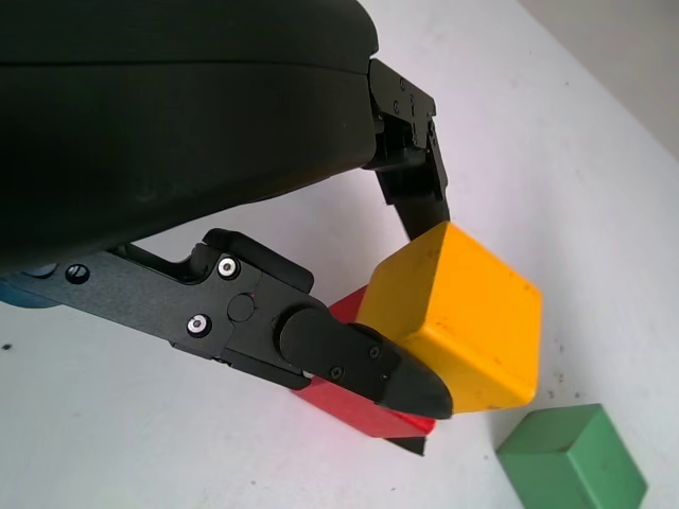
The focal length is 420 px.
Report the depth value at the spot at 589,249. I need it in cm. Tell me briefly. Somewhere near 36.5 centimetres.
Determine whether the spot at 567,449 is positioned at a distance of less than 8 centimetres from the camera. No.
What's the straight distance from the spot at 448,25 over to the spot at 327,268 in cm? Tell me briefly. Around 31.0 centimetres.
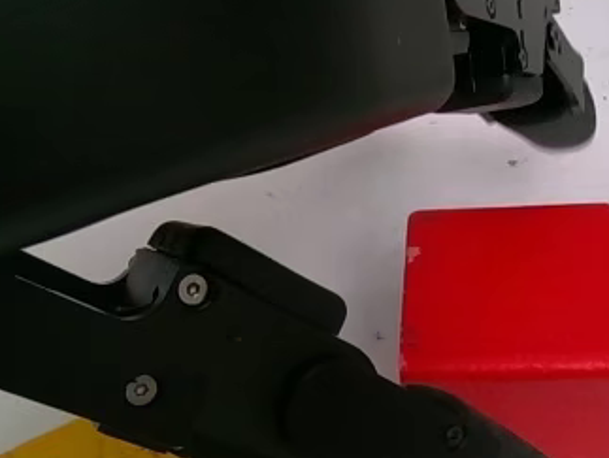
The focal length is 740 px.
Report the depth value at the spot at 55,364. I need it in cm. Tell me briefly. Somewhere near 7.9 centimetres.
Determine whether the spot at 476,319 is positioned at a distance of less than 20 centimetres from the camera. Yes.
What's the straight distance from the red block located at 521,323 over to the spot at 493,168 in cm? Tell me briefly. Around 10.9 centimetres.
